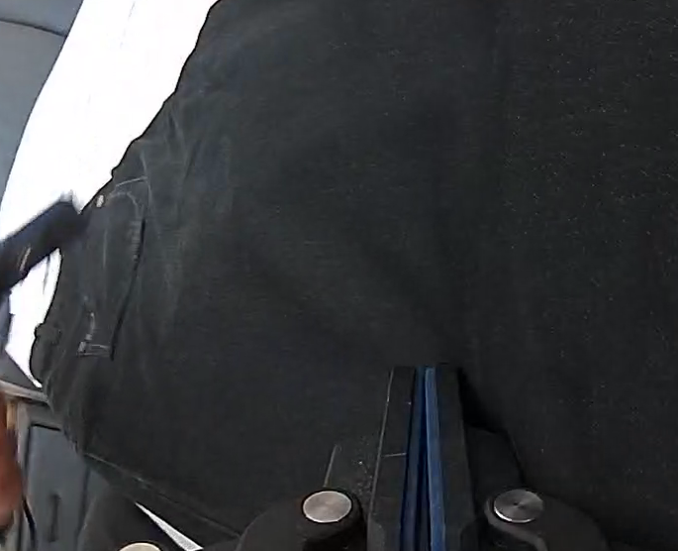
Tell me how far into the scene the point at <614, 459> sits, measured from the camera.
3.8 inches
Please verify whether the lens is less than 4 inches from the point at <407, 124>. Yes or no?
no
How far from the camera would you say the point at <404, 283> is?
5.9 inches
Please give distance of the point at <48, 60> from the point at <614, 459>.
80.0 inches
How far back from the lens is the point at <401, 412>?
4.6 inches
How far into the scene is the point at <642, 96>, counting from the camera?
4.0 inches
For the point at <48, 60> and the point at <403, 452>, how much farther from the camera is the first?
63.5 inches
